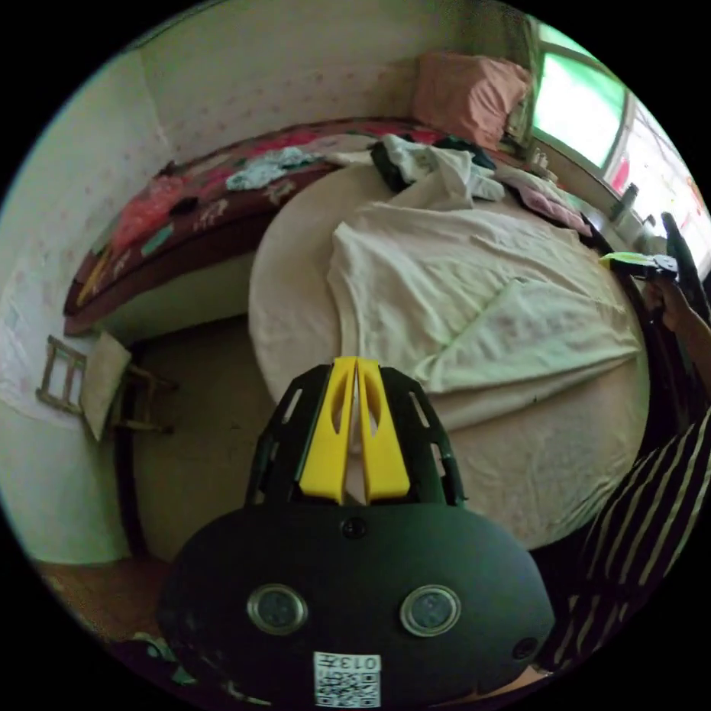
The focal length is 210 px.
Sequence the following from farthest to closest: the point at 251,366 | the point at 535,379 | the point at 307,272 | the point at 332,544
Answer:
the point at 251,366
the point at 307,272
the point at 535,379
the point at 332,544

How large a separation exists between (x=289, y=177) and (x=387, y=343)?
0.759 metres

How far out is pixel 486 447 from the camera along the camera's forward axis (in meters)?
0.208

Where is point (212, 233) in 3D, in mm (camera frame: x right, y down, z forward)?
(-477, -410, 553)

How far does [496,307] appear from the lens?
259 mm

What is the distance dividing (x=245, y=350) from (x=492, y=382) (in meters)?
1.241

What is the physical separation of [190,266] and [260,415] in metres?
0.774

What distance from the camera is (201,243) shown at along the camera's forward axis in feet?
1.864

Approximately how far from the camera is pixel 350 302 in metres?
0.285

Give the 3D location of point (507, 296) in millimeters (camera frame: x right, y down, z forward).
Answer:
(227, -89, 266)

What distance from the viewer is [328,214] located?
1.255 feet

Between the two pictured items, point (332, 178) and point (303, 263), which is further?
point (332, 178)

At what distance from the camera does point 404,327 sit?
27.0 cm

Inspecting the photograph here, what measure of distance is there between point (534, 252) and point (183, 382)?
1.728 meters

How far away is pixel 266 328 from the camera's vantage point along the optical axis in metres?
0.284

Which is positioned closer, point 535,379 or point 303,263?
point 535,379

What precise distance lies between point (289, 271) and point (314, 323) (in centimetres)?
11.4

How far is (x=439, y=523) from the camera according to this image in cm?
4.3

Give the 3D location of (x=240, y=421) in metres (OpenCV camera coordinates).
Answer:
(-0.614, 0.351, 1.014)

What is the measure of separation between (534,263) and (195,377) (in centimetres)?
160.9

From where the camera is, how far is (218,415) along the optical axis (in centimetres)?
102.9

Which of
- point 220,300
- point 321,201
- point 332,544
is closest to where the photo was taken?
point 332,544

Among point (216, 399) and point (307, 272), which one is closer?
point (307, 272)
